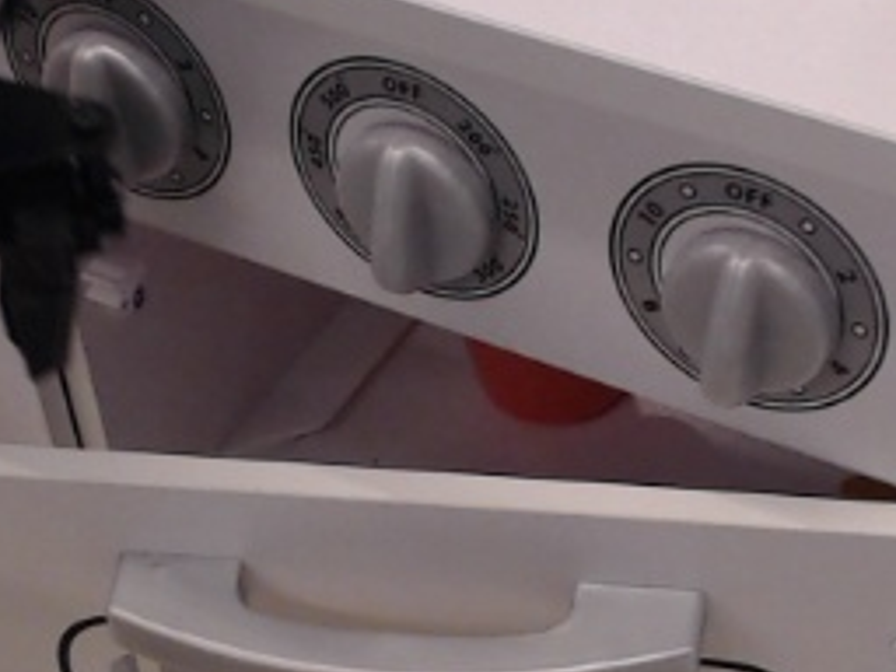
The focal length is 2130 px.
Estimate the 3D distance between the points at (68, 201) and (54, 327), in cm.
3.4
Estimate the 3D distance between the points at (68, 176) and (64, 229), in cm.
1.1
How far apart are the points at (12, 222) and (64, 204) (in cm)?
1.2
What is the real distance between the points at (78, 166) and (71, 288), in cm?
2.5
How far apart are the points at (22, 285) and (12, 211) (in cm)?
1.6
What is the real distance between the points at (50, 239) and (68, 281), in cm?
1.4
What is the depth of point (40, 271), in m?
0.44
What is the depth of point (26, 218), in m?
0.43
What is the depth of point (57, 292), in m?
0.44
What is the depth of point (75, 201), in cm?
43.3
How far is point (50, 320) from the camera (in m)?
0.45
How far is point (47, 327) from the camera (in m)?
0.45
